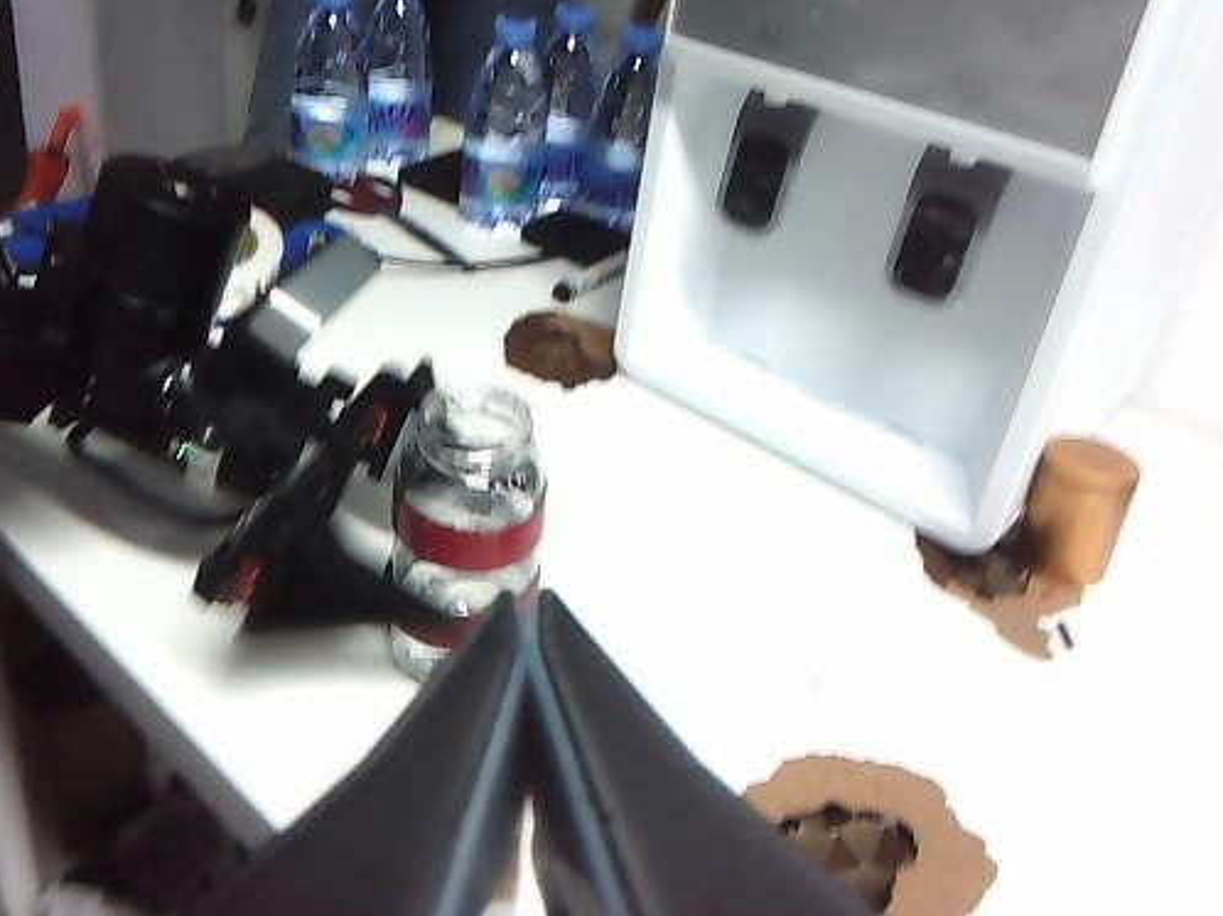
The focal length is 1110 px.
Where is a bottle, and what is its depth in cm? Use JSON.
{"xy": [504, 121], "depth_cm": 86.8}
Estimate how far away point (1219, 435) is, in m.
0.731
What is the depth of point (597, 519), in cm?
59.6
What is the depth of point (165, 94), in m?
2.022
